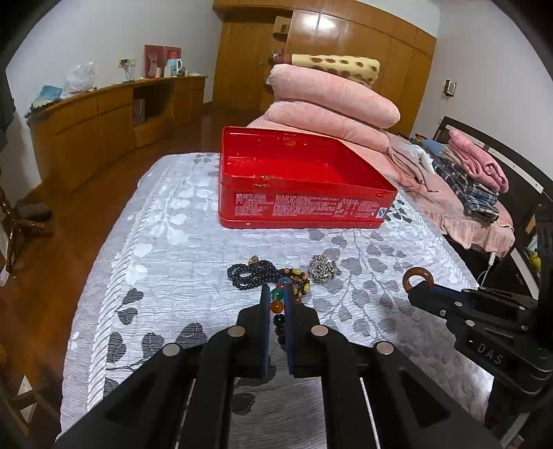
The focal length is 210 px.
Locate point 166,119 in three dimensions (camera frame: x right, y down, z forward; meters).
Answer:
(-1.069, -1.120, 1.627)

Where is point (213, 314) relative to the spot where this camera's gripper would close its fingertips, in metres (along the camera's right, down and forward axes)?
(-0.053, 0.031, 0.033)

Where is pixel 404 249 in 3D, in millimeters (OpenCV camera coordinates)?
(193, 21, 279)

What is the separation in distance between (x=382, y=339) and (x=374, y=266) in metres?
0.099

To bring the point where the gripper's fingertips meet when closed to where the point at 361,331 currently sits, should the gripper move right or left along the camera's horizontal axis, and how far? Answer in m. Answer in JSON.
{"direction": "right", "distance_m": 0.079}

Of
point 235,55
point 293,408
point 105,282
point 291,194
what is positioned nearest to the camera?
point 293,408

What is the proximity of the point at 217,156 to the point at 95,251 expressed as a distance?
78.9 cm

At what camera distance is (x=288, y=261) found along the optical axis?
22.6 centimetres

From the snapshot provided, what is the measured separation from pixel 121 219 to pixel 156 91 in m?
2.159

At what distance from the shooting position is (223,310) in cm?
16.9

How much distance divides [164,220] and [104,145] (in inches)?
58.05

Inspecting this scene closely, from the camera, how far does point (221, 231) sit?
0.241m

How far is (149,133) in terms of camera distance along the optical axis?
1467mm

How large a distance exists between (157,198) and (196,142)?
5.738ft

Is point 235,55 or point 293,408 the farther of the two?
point 235,55

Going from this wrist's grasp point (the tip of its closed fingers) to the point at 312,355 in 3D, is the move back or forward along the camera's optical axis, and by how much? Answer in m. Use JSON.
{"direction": "back", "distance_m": 0.062}

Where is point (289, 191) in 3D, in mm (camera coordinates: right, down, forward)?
(14, -48, 228)

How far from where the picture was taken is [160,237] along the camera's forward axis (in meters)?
0.214

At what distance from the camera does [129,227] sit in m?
0.214

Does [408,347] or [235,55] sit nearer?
[408,347]

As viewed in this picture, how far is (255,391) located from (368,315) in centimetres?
12.9

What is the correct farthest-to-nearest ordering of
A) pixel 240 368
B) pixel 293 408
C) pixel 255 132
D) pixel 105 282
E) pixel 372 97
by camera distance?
pixel 372 97 → pixel 255 132 → pixel 105 282 → pixel 293 408 → pixel 240 368

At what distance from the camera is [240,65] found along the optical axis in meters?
2.779

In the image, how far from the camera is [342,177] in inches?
16.56

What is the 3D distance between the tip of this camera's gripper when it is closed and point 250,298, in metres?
0.061

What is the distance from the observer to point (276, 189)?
8.76 inches

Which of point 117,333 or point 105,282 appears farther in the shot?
point 105,282
